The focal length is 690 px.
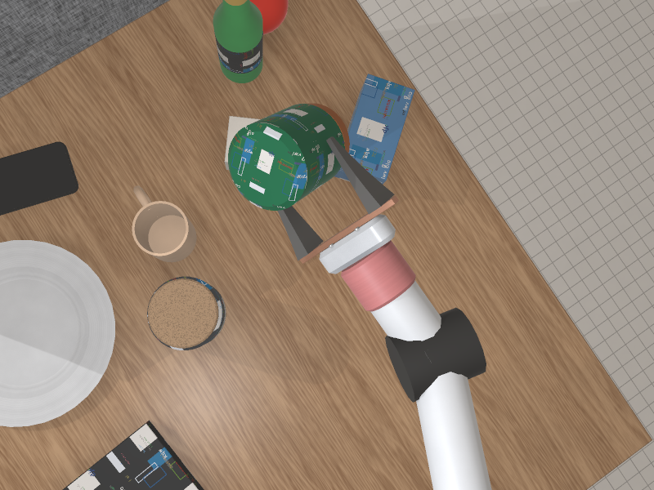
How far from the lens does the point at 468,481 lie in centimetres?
60.2

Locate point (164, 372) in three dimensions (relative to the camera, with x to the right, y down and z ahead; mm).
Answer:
(-216, 170, 923)

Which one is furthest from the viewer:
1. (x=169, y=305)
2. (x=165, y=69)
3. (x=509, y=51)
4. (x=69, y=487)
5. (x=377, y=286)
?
(x=509, y=51)

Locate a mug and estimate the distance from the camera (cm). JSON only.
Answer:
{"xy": [163, 229], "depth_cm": 93.8}

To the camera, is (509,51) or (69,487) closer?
(69,487)

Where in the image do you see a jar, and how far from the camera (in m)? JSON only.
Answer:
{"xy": [185, 313], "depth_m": 0.817}

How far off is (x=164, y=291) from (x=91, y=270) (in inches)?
6.06

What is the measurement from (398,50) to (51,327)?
132.0 centimetres

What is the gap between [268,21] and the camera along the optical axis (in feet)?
3.036

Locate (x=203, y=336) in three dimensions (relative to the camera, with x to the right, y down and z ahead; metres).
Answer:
(-0.146, 0.107, 0.816)

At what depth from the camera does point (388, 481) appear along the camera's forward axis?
3.071ft

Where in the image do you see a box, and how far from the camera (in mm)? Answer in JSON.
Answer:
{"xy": [378, 125], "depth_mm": 904}

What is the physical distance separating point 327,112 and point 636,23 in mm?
1683

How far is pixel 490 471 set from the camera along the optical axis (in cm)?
95.0

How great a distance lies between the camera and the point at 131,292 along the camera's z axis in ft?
3.050

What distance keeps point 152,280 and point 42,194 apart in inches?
7.24

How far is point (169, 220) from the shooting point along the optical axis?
940 mm

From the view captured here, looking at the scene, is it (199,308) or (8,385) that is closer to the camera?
(199,308)

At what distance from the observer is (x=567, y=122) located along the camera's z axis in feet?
6.371

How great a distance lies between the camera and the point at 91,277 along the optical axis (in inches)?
35.94
